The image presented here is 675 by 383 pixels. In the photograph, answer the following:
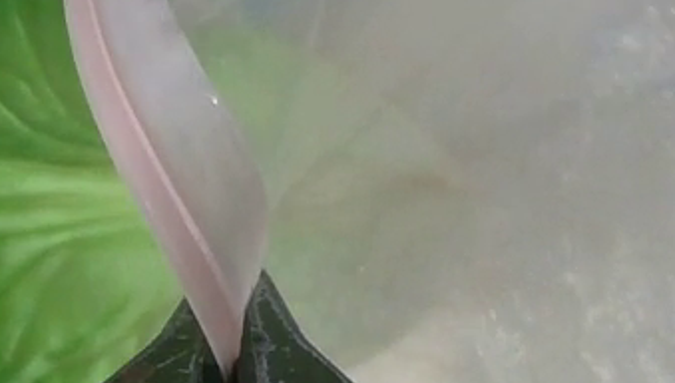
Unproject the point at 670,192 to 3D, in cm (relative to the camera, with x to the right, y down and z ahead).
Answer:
(12.3, 0.0, 33.2)

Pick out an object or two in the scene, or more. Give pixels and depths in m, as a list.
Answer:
- zip-top bag [648, 78]: 0.335 m

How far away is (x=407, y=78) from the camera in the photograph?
14.38 inches

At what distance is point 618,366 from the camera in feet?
1.078

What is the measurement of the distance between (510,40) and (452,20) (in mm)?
25

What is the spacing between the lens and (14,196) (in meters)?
0.161

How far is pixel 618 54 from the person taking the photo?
1.111 ft

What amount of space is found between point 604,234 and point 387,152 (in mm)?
91

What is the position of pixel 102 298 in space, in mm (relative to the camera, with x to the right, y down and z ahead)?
(-46, 21, 164)

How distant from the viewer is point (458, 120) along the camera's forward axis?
1.180 feet

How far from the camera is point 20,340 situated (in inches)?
6.26

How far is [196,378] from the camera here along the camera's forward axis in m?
0.095

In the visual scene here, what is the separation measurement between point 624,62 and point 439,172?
8.3 centimetres

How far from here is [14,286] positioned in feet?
0.523
